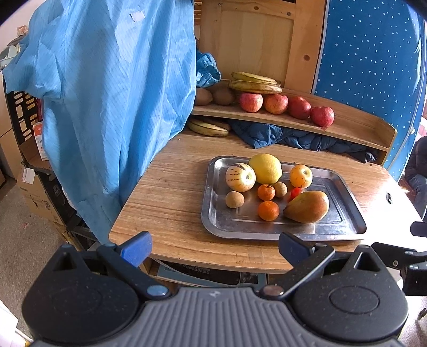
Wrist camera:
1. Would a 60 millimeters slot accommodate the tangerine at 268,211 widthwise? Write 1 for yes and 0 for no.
1
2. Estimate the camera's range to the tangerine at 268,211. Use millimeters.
291 millimeters
